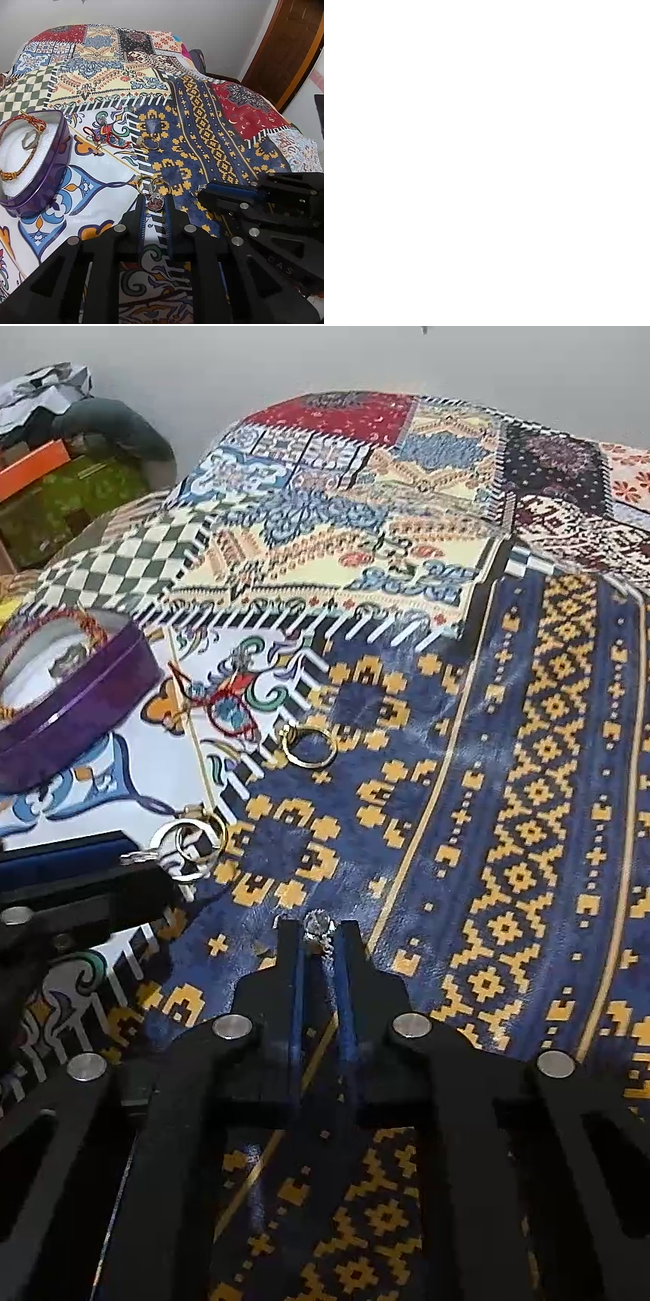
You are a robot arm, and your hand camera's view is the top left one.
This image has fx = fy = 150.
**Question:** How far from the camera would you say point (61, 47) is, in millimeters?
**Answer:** 337 mm

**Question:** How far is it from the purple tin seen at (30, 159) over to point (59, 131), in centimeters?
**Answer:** 3.6 cm

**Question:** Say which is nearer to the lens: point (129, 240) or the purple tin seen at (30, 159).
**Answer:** point (129, 240)

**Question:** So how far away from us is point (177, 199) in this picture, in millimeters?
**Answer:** 135 mm

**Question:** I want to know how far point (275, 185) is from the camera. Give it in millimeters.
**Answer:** 108 mm

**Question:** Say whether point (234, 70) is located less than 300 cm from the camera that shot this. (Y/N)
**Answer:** Y

